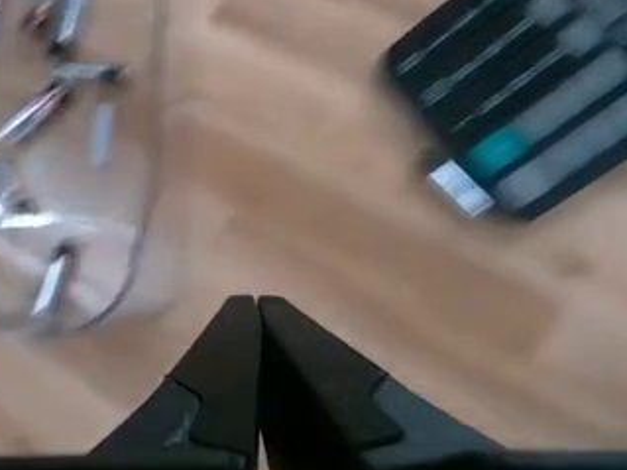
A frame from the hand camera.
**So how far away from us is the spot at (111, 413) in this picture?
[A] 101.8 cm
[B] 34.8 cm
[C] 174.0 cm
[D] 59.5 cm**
[B] 34.8 cm

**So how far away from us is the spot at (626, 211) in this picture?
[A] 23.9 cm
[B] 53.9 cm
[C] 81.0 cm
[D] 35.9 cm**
[D] 35.9 cm

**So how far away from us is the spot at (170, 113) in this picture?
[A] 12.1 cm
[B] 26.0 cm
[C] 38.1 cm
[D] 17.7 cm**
[C] 38.1 cm

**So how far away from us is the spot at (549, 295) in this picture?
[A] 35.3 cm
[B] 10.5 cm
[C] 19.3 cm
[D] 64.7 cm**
[A] 35.3 cm

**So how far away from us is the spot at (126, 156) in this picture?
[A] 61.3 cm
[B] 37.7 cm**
[B] 37.7 cm

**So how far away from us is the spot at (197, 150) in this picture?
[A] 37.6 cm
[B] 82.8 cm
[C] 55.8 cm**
[A] 37.6 cm

